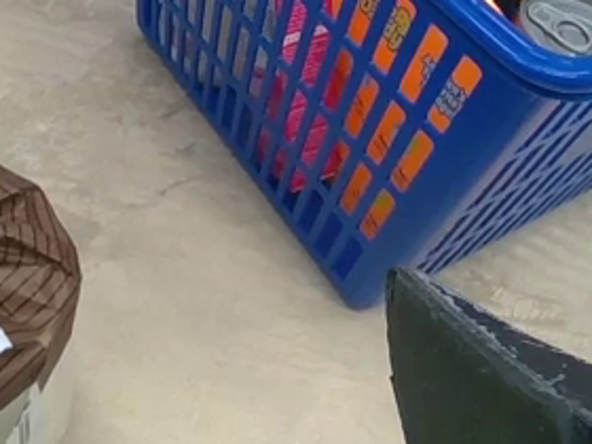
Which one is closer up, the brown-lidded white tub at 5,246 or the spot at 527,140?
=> the brown-lidded white tub at 5,246
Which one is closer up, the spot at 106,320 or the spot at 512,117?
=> the spot at 512,117
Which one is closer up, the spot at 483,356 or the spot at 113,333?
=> the spot at 483,356
